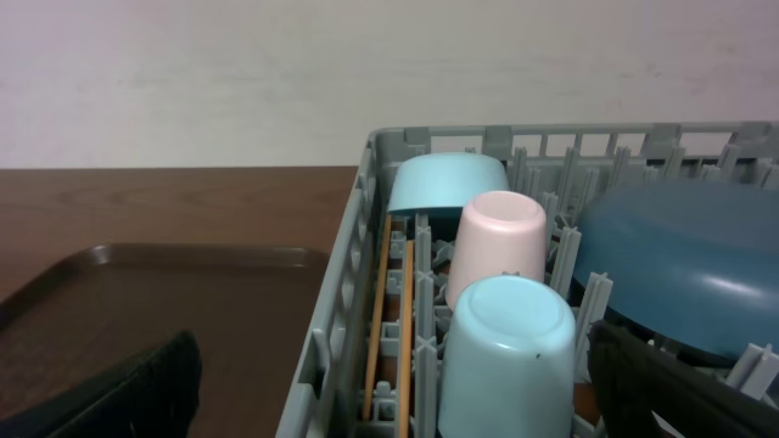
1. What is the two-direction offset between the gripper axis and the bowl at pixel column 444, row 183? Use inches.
right 1.8 inches, down 1.5 inches
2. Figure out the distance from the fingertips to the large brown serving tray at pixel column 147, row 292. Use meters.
0.369 meters
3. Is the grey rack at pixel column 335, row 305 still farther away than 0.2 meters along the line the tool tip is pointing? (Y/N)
N
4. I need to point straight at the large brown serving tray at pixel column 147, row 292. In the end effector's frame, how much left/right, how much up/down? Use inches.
left 9.1 inches, down 6.0 inches
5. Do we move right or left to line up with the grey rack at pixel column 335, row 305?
left
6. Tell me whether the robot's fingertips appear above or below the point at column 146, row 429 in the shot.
above
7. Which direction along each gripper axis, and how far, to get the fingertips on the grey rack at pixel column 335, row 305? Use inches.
left 1.1 inches, down 2.6 inches, forward 4.3 inches
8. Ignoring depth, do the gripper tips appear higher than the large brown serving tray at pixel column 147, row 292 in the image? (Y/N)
N
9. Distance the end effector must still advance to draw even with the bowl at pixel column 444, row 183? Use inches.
9.3 inches
